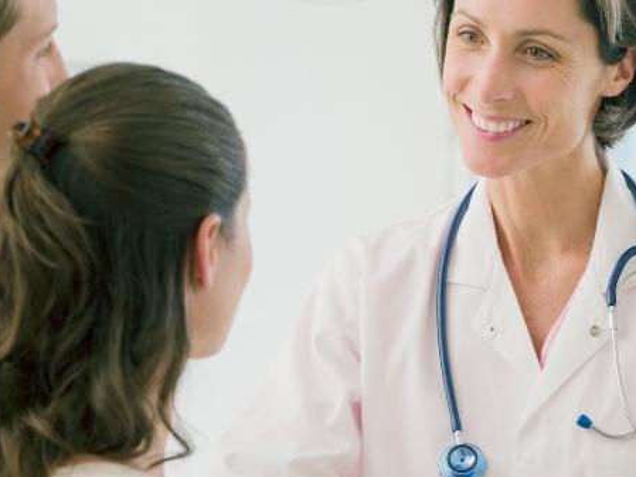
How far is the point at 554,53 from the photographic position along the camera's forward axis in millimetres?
1432

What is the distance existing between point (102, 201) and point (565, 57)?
0.62 meters

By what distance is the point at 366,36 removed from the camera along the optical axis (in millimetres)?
3842

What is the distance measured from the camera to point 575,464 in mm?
1377

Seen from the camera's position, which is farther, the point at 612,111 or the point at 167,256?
the point at 612,111

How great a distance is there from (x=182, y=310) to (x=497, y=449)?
515 millimetres

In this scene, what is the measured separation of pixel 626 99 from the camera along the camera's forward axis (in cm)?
154

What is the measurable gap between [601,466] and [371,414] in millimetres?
243

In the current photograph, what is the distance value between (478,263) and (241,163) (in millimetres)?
512

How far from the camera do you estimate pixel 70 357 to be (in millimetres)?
977

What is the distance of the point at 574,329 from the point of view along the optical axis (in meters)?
1.44

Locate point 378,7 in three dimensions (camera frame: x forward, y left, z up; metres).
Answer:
(3.82, -0.16, 0.61)

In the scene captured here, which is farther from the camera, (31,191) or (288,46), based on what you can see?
(288,46)

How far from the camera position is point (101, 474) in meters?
0.97

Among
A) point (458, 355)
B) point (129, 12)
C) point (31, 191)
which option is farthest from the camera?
point (129, 12)

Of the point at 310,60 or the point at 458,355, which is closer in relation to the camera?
the point at 458,355

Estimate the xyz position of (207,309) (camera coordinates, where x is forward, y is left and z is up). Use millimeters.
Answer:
(1049, 79, -51)

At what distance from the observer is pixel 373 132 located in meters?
3.86

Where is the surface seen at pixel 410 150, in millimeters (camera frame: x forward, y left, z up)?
(3820, -244, 232)

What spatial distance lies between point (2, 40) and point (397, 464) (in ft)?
2.00

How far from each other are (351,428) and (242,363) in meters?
2.43

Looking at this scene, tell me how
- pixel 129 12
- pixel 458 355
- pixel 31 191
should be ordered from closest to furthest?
pixel 31 191, pixel 458 355, pixel 129 12

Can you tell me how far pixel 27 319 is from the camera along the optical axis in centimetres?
97
